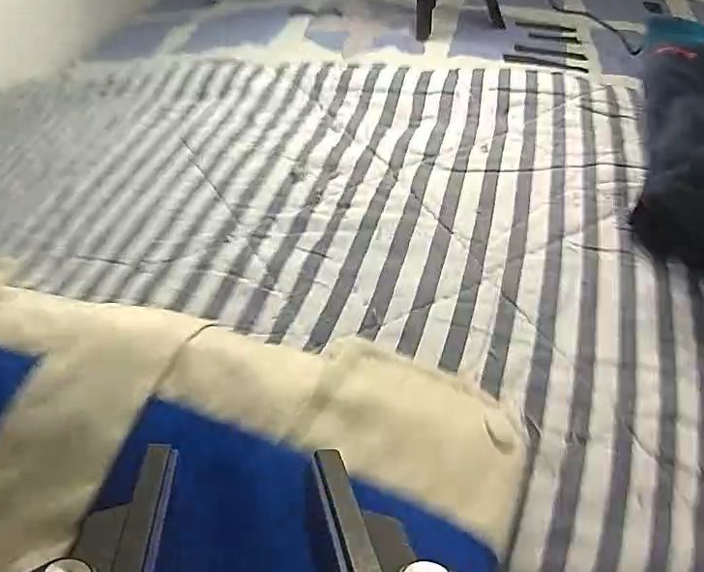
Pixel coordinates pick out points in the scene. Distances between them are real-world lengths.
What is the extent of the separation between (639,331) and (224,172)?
0.914ft

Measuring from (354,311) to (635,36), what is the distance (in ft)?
1.519

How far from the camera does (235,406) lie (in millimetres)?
223

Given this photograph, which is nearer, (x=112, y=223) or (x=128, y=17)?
(x=112, y=223)

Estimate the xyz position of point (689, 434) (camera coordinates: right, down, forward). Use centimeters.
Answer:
(15.1, 6.1, 22.6)

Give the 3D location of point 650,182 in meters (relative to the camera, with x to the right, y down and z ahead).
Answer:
(0.164, -0.055, 0.291)

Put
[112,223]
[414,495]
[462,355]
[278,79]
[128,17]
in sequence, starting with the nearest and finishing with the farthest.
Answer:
[414,495], [462,355], [112,223], [278,79], [128,17]

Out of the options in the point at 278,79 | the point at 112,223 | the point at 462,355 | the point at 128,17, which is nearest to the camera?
the point at 462,355

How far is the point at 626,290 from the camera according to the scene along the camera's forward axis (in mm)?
284

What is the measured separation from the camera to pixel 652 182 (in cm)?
29.0

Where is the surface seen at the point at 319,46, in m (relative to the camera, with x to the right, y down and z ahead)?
(-0.024, -0.228, 0.539)

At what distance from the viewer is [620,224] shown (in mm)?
317

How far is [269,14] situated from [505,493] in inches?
23.66

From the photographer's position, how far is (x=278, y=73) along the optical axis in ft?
1.621

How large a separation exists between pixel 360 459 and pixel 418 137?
9.98 inches

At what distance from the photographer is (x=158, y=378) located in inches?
8.85

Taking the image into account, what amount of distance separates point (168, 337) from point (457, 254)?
0.158 meters

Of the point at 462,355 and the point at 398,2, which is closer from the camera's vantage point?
the point at 462,355

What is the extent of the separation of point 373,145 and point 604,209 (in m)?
0.160

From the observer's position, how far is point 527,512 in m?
0.212

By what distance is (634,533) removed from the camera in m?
0.200

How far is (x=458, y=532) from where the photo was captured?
18.3 centimetres
